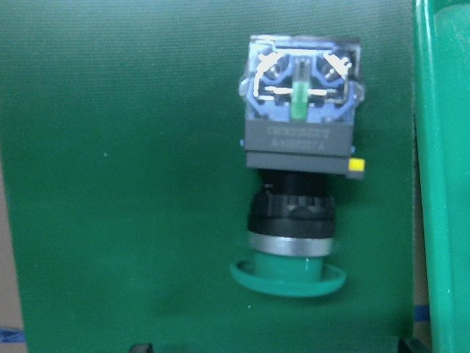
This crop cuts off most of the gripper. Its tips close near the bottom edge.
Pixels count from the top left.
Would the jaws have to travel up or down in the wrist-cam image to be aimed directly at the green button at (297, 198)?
up

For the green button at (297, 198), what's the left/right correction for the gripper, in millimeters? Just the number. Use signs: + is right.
5

